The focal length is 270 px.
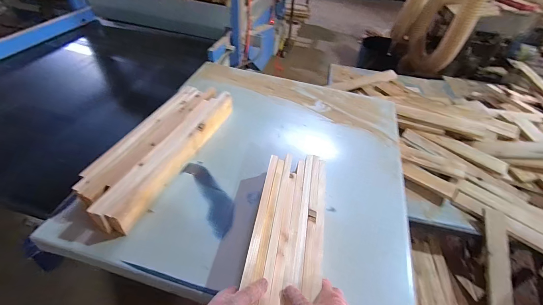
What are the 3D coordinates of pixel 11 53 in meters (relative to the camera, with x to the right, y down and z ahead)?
(-1.141, -0.433, 1.180)

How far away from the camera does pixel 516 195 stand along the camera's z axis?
1049 mm

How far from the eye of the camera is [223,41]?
4.288ft

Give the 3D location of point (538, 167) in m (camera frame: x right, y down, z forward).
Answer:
(1.117, 0.061, 1.125)

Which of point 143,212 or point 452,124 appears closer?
point 143,212

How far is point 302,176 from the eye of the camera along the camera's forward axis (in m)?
0.691

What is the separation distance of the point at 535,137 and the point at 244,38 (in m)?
1.404

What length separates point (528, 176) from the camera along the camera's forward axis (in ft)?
3.560

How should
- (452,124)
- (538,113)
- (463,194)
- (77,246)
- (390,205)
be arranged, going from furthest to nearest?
(538,113) → (452,124) → (463,194) → (390,205) → (77,246)

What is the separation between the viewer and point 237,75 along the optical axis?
1.151 metres

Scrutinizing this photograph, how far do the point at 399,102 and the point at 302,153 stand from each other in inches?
31.35

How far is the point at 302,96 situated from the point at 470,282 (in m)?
0.948

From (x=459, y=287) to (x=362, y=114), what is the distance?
0.751m

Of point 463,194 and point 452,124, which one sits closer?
point 463,194

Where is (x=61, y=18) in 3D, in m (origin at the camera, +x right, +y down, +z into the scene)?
(-1.073, -0.687, 1.378)

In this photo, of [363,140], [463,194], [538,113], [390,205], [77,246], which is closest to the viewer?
[77,246]

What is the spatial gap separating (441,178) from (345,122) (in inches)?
19.39

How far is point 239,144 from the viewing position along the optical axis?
2.798 ft

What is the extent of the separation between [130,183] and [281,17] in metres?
1.894

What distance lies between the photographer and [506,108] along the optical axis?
1445 millimetres

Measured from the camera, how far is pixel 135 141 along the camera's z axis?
0.730m

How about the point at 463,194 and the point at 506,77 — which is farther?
the point at 506,77

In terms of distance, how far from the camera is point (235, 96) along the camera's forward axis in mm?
995
